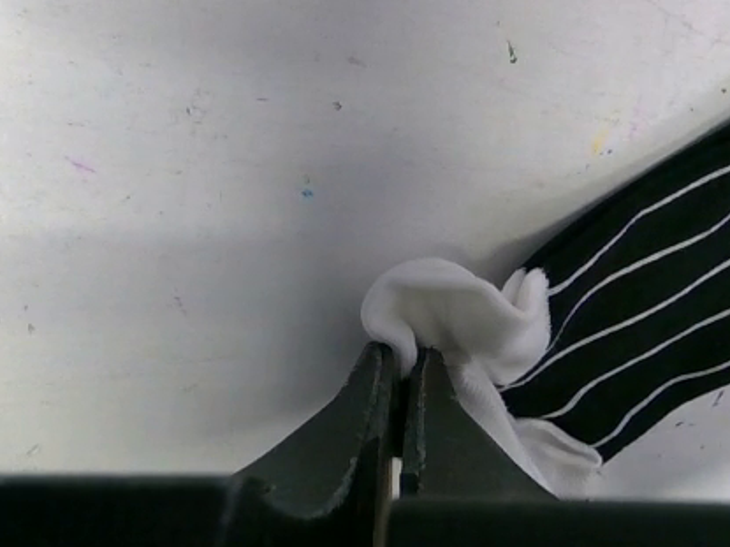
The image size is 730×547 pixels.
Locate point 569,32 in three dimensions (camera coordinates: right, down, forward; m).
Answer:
(0.040, -0.047, 0.132)

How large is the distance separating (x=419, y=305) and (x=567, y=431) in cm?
6.6

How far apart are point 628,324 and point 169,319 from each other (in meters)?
0.110

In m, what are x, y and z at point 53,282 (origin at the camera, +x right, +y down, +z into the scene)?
(-0.054, 0.002, 0.125)

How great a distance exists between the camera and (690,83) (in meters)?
0.147

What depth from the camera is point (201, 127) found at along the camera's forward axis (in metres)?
0.120

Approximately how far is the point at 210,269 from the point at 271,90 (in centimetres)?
3.6

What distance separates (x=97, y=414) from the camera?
0.141 meters

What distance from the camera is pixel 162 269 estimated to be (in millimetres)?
130

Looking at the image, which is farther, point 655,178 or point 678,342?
point 678,342

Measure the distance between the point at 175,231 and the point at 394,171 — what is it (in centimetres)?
4.2

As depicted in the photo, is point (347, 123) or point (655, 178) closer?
point (347, 123)

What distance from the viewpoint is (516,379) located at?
161 millimetres

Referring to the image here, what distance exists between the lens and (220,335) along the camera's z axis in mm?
141

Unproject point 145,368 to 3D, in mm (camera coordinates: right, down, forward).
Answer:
(-43, 19, 140)

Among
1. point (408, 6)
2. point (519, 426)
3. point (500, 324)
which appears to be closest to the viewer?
point (408, 6)

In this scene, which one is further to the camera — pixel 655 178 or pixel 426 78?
pixel 655 178

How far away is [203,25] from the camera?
0.112 meters

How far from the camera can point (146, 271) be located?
0.130 m

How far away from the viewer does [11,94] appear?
0.108 metres

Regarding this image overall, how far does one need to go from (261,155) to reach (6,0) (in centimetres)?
4.3

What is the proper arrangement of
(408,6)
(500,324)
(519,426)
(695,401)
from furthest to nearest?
(695,401), (519,426), (500,324), (408,6)

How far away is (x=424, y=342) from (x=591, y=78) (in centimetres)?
6.6
